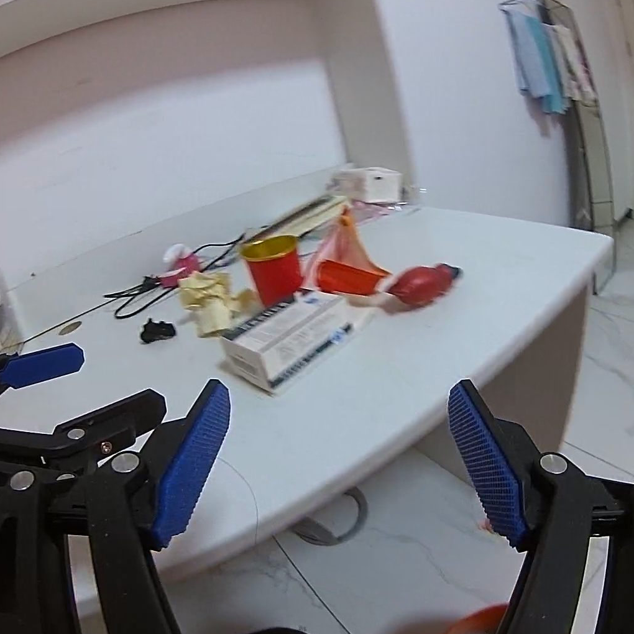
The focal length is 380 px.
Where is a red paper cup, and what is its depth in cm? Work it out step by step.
Location: (275, 267)
Edge pixels: (252, 277), (298, 258)
Size in pixels = √((298 - 252)² + (277 - 258)²) = 50 px
Real size ≈ 5.4 cm
Depth = focal length · real size / size in pixels = 380 · 5.4 / 50 = 41.0 cm
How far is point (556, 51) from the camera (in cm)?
114.2
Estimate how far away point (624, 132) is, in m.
2.037
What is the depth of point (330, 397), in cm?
29.0
